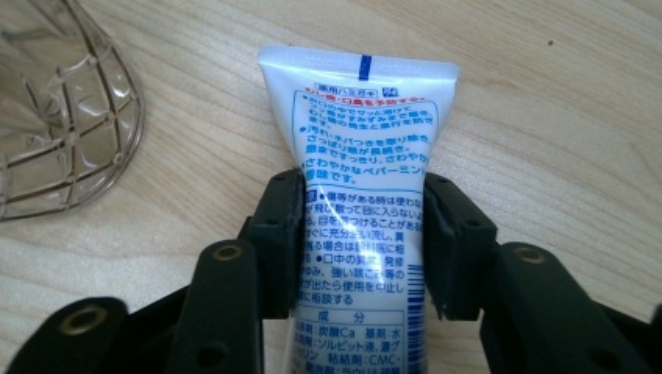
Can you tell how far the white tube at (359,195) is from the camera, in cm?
Maybe 8.1 cm.
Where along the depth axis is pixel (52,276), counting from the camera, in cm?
Roughly 10.7 cm from the viewpoint.
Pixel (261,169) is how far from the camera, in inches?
About 4.5 in from the camera.
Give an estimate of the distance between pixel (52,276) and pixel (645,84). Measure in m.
About 0.214 m, straight-line.
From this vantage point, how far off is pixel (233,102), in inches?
It's about 4.6 in away.
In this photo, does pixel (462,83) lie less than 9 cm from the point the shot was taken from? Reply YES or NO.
NO.
